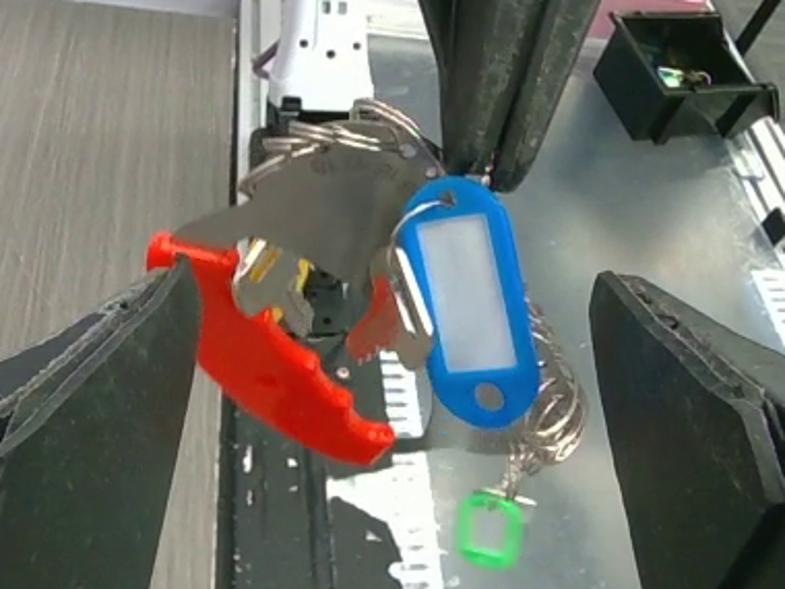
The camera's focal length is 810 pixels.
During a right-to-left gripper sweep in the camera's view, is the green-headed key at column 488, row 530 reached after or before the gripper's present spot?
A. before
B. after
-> A
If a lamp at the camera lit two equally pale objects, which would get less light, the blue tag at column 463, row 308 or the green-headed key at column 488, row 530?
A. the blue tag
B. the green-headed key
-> B
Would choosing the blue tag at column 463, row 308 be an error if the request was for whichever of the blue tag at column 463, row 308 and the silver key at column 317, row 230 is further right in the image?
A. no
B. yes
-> A
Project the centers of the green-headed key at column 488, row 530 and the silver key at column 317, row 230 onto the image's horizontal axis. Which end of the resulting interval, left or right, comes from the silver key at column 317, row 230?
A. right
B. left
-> B
